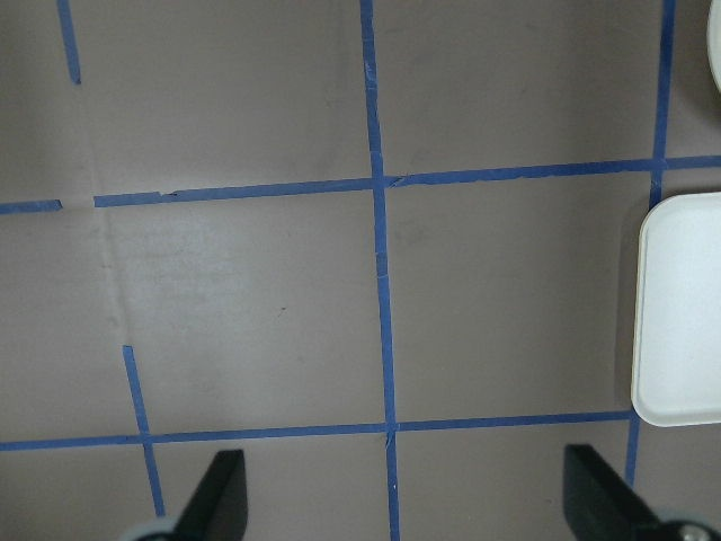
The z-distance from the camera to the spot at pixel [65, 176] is 45 centimeters.
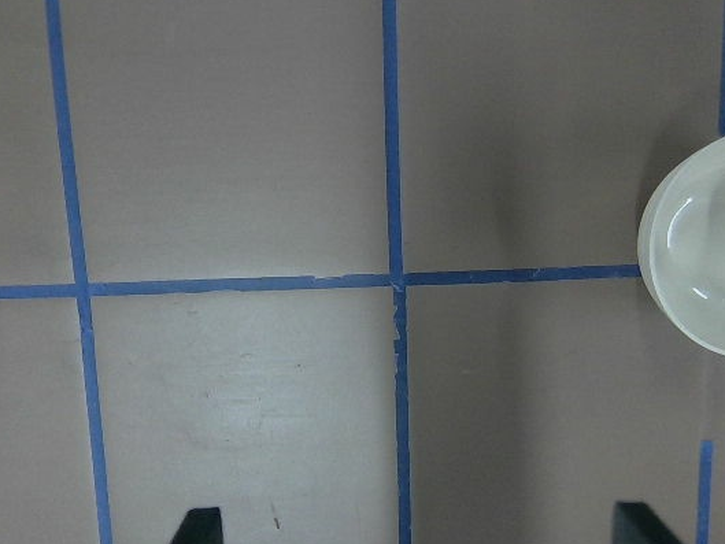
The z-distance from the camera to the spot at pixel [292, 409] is 49 centimeters.
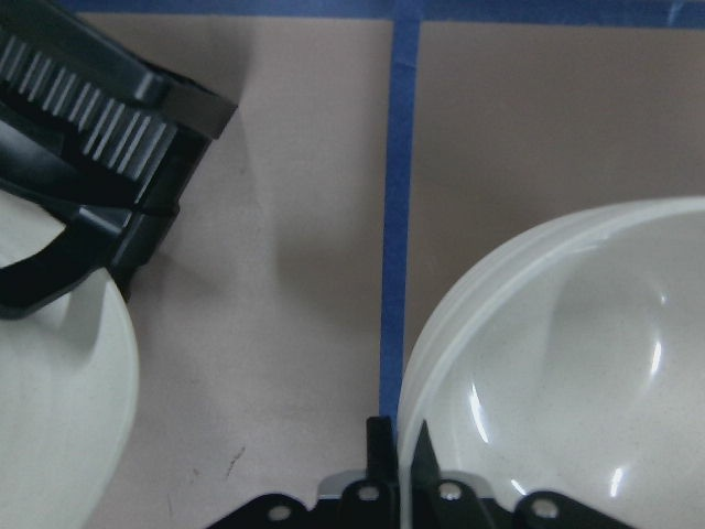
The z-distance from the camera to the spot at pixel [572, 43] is 19 centimeters.
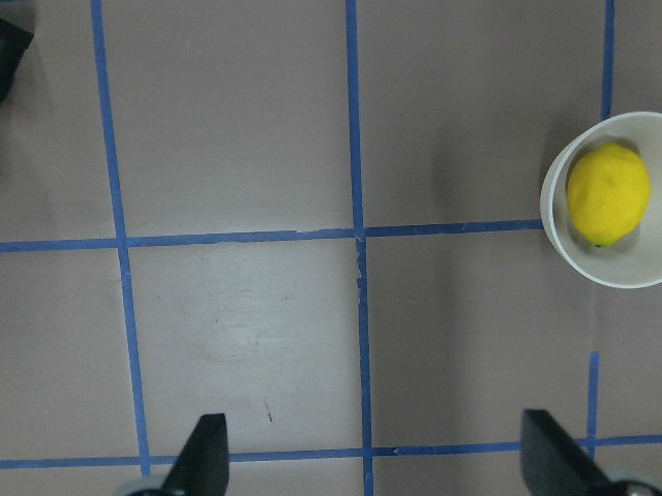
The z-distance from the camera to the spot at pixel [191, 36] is 45 centimeters.
